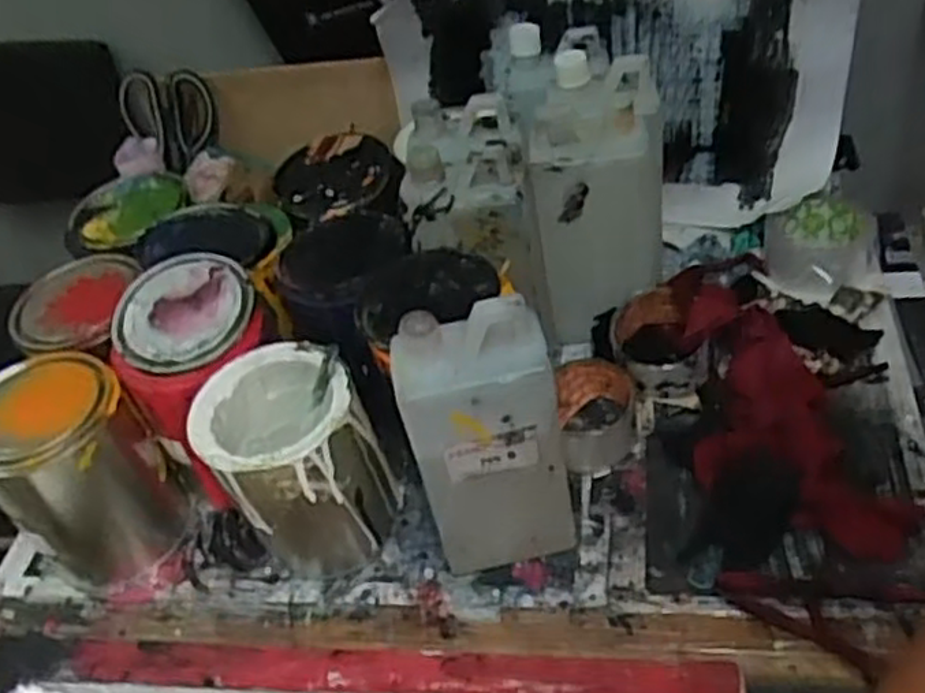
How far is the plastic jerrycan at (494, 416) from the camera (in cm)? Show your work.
Edges: (474, 304), (530, 560)
Real span ≈ 17.1 cm
Span in the image = √((530 - 474)² + (560 - 304)²) = 262 px
Focal length ≈ 900 px
Depth = focal length × real span / span in the image = 900 × 17.1 / 262 = 58.7 cm
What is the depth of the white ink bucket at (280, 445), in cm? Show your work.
Edges: (230, 362), (378, 552)
Real span ≈ 17.7 cm
Span in the image = √((378 - 230)² + (552 - 362)²) = 241 px
Depth = focal length × real span / span in the image = 900 × 17.7 / 241 = 66.1 cm
